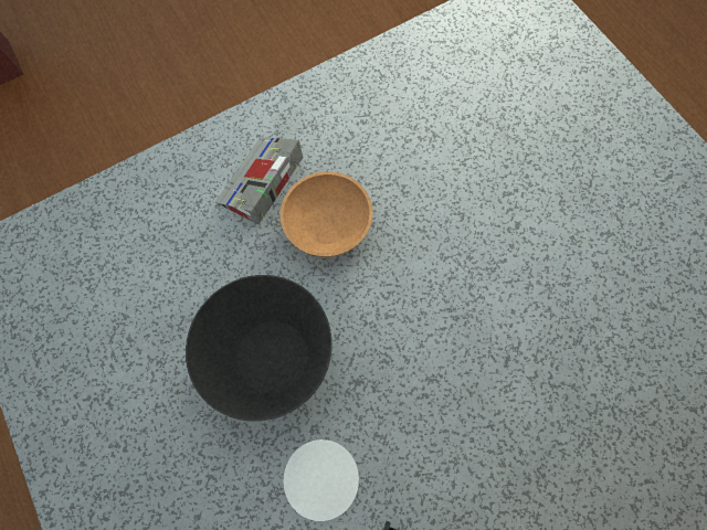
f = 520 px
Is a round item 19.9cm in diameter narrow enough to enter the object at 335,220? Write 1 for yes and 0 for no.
0
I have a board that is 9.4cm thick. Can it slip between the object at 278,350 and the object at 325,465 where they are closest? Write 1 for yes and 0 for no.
0
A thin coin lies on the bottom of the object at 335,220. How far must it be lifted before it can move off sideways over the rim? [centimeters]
about 3.2cm
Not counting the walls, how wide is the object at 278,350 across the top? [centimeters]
about 16.4cm
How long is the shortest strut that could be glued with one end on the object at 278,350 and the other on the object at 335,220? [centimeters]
about 6.1cm
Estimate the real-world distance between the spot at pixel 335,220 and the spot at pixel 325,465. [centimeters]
about 32.2cm
